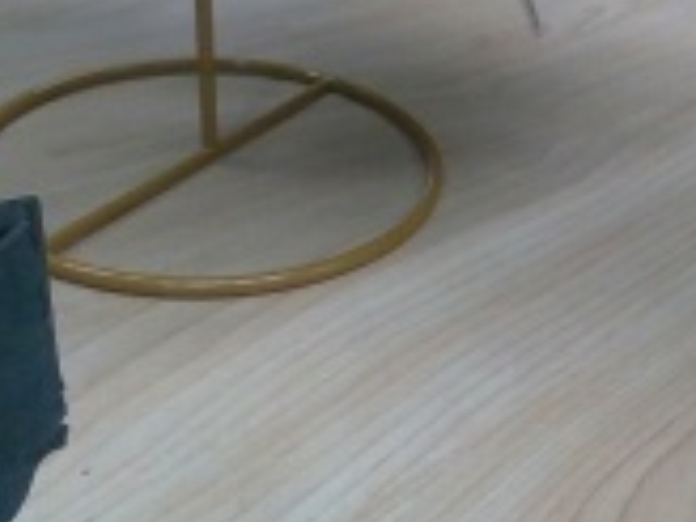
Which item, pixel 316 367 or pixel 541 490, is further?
pixel 316 367

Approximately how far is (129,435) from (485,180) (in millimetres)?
161

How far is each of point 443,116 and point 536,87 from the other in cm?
5.9

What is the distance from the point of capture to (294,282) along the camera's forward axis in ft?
0.857

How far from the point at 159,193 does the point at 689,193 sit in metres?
0.184

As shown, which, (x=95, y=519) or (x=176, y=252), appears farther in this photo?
(x=176, y=252)

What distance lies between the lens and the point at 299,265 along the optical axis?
271 mm

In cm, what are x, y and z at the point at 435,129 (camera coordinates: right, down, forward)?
(3.4, -5.1, 35.2)

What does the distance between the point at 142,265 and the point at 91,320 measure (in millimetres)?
26

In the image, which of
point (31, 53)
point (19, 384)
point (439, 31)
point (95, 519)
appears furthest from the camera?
point (439, 31)

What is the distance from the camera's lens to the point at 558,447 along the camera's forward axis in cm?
21.5

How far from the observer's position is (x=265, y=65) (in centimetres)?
38.2

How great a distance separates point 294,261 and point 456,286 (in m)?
0.048

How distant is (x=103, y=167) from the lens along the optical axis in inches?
12.28

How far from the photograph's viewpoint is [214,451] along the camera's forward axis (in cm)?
21.0

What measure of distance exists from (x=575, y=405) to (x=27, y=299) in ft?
0.544

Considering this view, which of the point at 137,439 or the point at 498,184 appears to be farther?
the point at 498,184

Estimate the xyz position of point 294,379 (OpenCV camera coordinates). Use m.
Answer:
(-0.013, 0.029, 0.230)

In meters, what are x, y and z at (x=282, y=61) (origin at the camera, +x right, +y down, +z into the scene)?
(-0.027, -0.084, 0.384)

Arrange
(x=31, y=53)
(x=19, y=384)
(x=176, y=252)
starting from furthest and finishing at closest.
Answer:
(x=31, y=53) → (x=176, y=252) → (x=19, y=384)

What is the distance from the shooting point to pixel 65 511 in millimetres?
194

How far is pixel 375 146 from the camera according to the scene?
1.103ft

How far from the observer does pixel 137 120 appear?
0.342 meters
